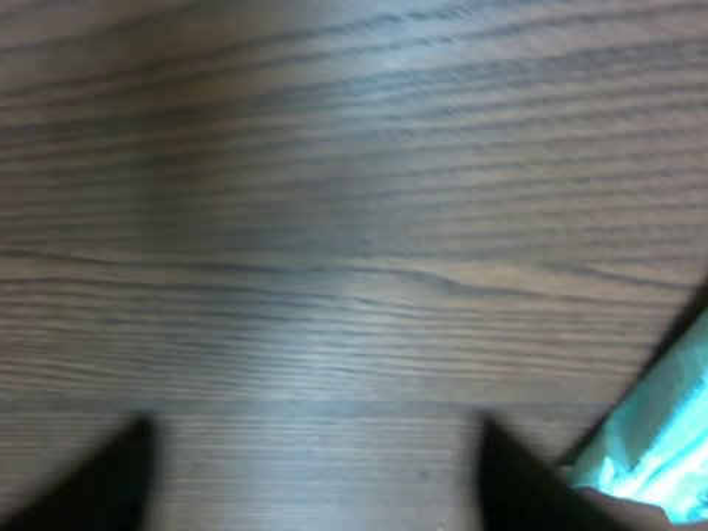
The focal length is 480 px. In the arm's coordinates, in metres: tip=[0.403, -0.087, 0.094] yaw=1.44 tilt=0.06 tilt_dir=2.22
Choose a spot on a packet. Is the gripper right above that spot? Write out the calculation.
Packet: at (679, 447)
Going straight down, the gripper lands at: (295, 251)
Gap right in the picture ≈ 0.170 m
Gap up in the picture ≈ -0.086 m
Picture right, in the arm's axes = (cos(yaw), sin(yaw)) = (cos(1.44), sin(1.44)) = (0.130, 0.991)
Picture up, in the arm's axes = (-sin(yaw), cos(yaw)) = (-0.991, 0.130)
Move = gap right × picture right + gap up × picture up = 0.170 × (0.130, 0.991) + (-0.086) × (-0.991, 0.130) = (0.107, 0.157) m
New position = tip + move = (0.403, -0.087) + (0.107, 0.157) = (0.510, 0.070) m
Distance to move = √(0.107² + 0.157²) = 0.190 m
Lined up (within 0.02 m)? 0.190 ≥ 0.02, so no
